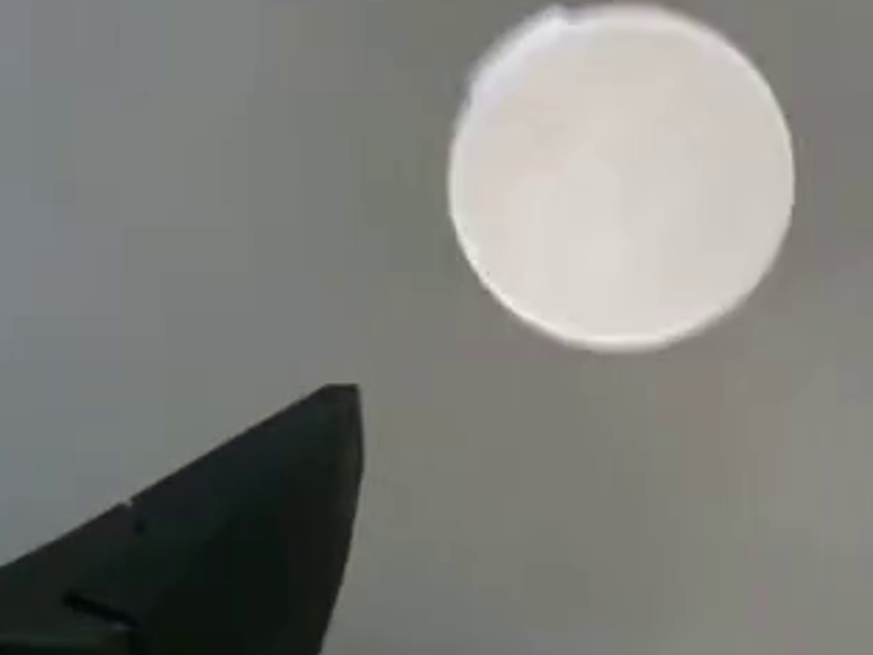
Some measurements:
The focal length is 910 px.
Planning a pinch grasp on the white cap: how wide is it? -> 40 mm
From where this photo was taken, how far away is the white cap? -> 106 mm
